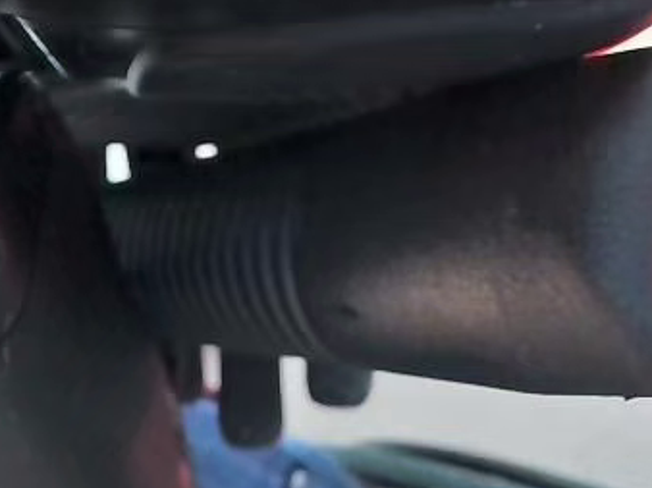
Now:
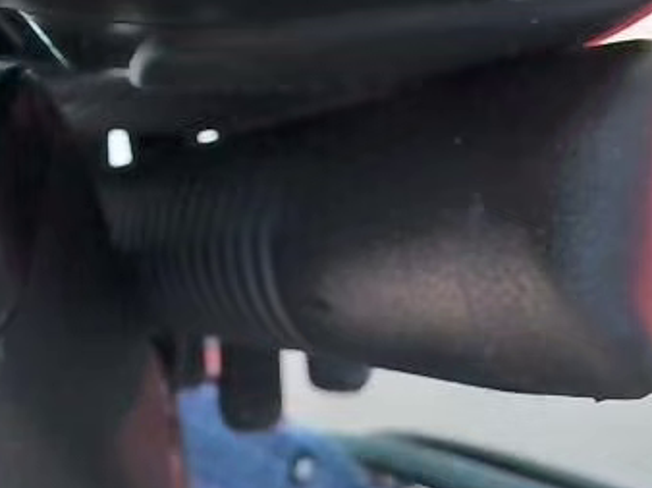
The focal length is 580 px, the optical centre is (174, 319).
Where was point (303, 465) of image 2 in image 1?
[298, 477]
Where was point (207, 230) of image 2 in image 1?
[229, 239]
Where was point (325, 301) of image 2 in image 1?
[350, 308]
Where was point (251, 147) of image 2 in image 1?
moved
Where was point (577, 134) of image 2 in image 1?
[600, 136]
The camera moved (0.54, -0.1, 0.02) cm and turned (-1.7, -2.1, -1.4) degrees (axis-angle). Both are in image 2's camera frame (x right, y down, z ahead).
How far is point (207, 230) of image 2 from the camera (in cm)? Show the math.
Same point in image 1: (229, 239)
Lens distortion: small
With the camera's turn undone = (229, 239) rotated by (1.7, 2.1, 1.4) degrees = (253, 223)
Disparity in x = 253 - 207 = 46 px
Pixels from centre = 253 - 174 = 79 px
Depth = (focal length * move right - pixels from centre * move ahead) / disparity = (580 * 0.54 - 79 * 0.02) / 46 = (313.2 - 1.58) / 46 = 311.62 / 46 = 6.8 cm
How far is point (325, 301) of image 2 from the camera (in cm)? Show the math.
Same point in image 1: (350, 308)
Lens distortion: small
With the camera's turn undone = (350, 308) rotated by (1.7, 2.1, 1.4) degrees = (374, 295)
Disparity in x = 374 - 325 = 49 px
Pixels from centre = 374 - 174 = 200 px
Depth = (focal length * move right - pixels from centre * move ahead) / disparity = (580 * 0.54 - 200 * 0.02) / 49 = (313.2 - 4) / 49 = 309.2 / 49 = 6.3 cm
